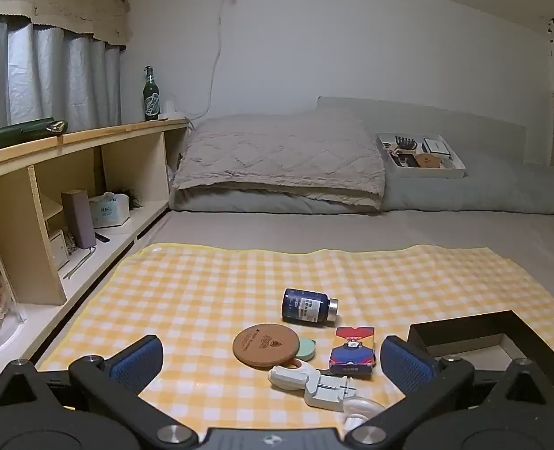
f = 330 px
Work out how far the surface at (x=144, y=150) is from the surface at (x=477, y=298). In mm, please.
1080 millimetres
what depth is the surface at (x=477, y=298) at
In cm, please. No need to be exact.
58 centimetres
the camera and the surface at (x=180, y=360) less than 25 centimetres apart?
no
